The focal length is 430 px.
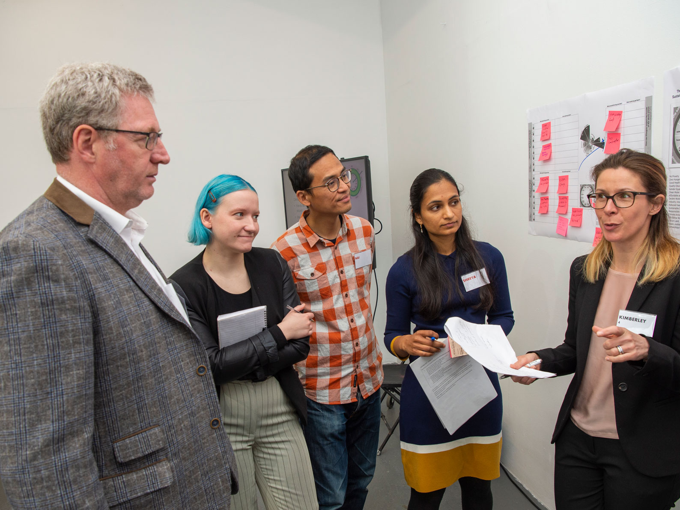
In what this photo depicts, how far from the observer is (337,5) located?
3717mm

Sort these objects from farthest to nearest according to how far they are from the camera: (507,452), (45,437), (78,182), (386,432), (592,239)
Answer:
1. (386,432)
2. (507,452)
3. (592,239)
4. (78,182)
5. (45,437)

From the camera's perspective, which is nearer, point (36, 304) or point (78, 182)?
point (36, 304)

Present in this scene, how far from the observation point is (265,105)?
368cm

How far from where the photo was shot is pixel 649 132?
144 centimetres

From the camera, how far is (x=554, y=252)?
1.98 metres

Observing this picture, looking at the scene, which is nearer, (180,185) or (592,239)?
(592,239)

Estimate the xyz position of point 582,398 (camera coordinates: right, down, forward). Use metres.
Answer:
(0.77, 0.46, 1.35)

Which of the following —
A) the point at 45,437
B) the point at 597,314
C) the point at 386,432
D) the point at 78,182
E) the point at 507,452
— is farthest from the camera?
the point at 386,432

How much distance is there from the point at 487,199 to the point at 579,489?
1.55 metres

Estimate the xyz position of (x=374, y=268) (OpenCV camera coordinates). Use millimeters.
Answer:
(302, 118, 3708)

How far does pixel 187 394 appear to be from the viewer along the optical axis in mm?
1008

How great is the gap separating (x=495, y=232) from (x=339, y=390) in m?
1.30

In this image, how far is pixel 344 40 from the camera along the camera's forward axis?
3775mm

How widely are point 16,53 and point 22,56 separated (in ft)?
0.16

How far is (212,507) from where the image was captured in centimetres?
105

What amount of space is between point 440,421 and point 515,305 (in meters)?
0.97

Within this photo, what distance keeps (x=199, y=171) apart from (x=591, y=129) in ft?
9.55

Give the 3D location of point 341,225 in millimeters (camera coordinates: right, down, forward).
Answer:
(11, -138, 1973)

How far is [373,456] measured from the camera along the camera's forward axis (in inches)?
76.6

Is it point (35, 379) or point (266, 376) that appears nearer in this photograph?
point (35, 379)

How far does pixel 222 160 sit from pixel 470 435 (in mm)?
2911

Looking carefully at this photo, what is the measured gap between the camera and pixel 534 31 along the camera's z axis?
195 cm
